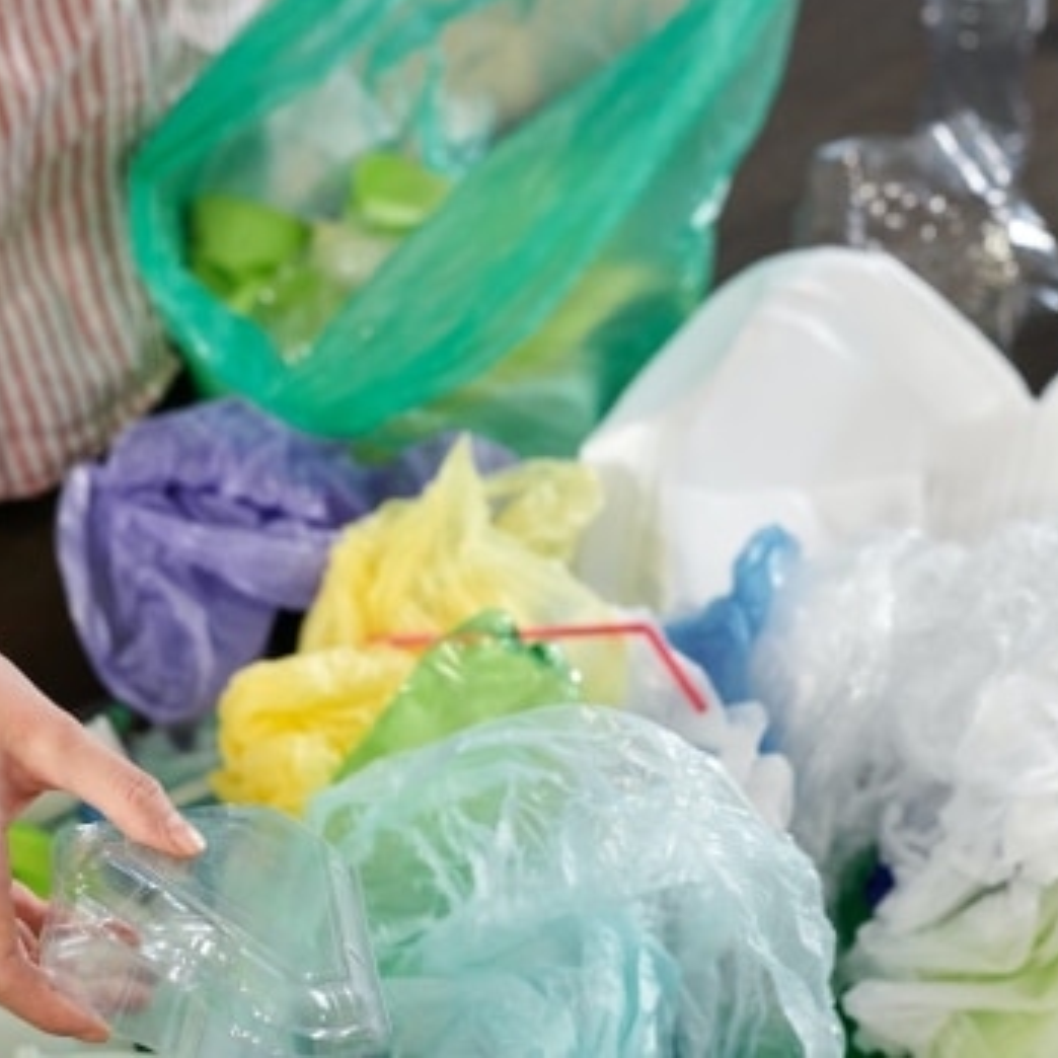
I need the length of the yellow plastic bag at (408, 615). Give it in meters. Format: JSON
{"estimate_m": 0.21}
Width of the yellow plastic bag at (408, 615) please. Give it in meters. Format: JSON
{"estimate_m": 0.13}
